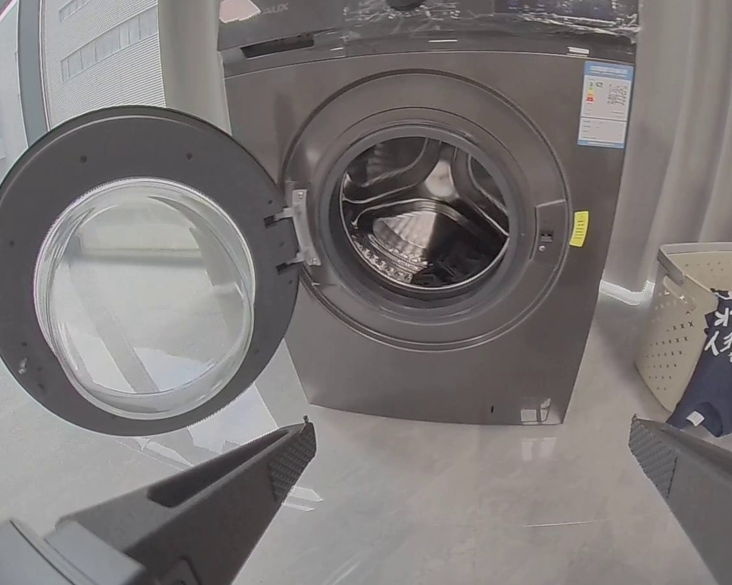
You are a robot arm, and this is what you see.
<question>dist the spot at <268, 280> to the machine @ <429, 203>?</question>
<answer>42.4 centimetres.</answer>
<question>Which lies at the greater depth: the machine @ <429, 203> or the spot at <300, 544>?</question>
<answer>The machine @ <429, 203>.</answer>
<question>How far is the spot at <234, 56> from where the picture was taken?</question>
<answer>43.4 centimetres.</answer>
